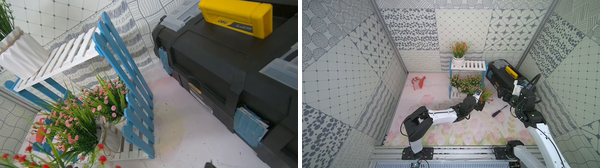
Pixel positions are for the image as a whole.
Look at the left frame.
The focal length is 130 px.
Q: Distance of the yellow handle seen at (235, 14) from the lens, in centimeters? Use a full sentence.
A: The distance between the lens and the yellow handle seen at (235, 14) is 21.6 cm.
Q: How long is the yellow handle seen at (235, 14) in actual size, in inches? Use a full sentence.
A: Tip to tip, the yellow handle seen at (235, 14) measures about 4.7 in.
